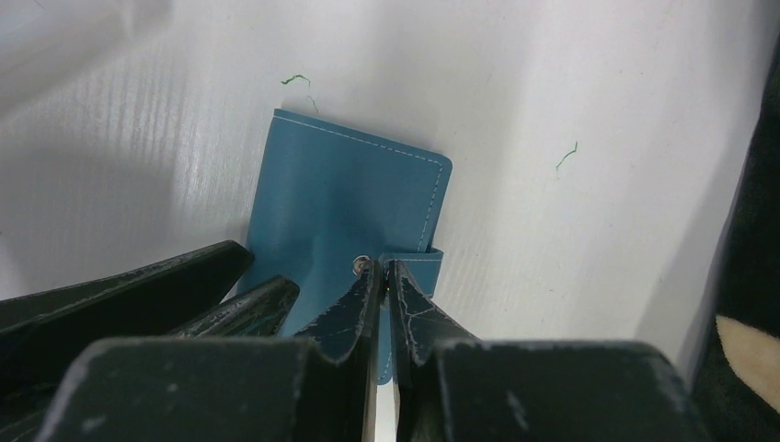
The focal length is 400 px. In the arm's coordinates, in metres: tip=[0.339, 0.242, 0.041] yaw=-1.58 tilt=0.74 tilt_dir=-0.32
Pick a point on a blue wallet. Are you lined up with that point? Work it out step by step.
Blue wallet: at (350, 193)
Spot straight below the gripper: (372, 254)
Gap right in the image ≈ -0.008 m
Gap up in the image ≈ 0.026 m
Image right, in the arm's axes = (cos(yaw), sin(yaw)) = (cos(-1.58), sin(-1.58)) = (-0.009, -1.000)
Image up, in the arm's axes = (-sin(yaw), cos(yaw)) = (1.000, -0.009)
Move = gap right × image right + gap up × image up = -0.008 × (-0.009, -1.000) + 0.026 × (1.000, -0.009) = (0.026, 0.008) m
New position = tip + move = (0.339, 0.242) + (0.026, 0.008) = (0.365, 0.250) m
Length of the move = √(0.026² + 0.008²) = 0.027 m
Lined up (within 0.02 m)? 0.027 ≥ 0.02, so no
